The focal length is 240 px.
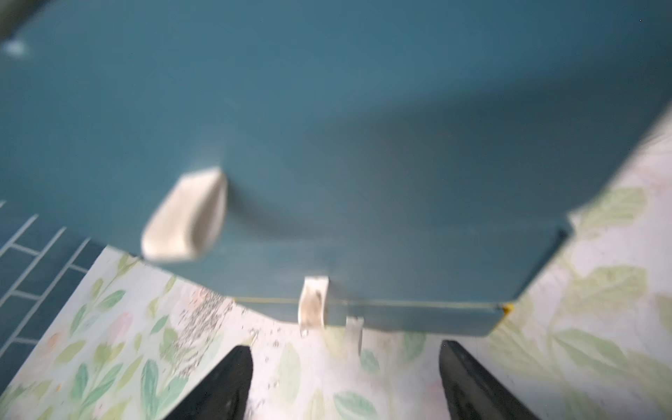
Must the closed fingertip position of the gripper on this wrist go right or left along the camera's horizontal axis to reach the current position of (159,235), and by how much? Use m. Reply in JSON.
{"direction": "left", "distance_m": 0.038}

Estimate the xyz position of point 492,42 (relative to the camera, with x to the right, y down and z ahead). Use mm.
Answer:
(22, -23, 33)

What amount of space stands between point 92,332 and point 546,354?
0.544m

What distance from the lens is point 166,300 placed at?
12.83 inches

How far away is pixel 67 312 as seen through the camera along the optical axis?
0.399 meters

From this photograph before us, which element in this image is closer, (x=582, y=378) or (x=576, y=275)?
(x=582, y=378)

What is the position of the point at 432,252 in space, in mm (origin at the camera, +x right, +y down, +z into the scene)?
(32, 12, 80)

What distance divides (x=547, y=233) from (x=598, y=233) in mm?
194

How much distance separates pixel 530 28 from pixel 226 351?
30.4cm

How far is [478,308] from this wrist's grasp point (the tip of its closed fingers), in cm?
8.1

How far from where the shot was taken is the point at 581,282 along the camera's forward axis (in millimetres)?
174

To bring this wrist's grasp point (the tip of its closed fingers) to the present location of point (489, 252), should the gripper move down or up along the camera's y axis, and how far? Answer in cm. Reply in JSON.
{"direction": "up", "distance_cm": 4.0}

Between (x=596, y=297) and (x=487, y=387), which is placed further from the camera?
(x=596, y=297)

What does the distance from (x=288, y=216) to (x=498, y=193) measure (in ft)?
0.172

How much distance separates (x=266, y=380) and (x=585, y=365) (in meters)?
0.242

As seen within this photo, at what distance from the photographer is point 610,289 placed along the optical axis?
166 millimetres

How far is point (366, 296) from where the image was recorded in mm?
132

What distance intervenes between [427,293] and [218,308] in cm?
26.1

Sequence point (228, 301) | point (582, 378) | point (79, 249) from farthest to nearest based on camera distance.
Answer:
point (79, 249)
point (228, 301)
point (582, 378)

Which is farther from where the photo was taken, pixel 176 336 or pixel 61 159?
pixel 176 336

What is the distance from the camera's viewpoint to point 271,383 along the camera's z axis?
21.6 centimetres

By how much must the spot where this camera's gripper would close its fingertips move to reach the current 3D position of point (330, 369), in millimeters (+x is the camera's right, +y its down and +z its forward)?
(-6, 73, 108)

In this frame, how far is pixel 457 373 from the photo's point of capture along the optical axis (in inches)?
3.08

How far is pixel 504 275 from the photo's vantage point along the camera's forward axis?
9.0cm

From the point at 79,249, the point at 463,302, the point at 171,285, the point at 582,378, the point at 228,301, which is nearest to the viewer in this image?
the point at 463,302

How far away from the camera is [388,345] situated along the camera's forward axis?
196mm

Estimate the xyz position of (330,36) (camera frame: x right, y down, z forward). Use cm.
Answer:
(-0.1, -2.4, 3.4)
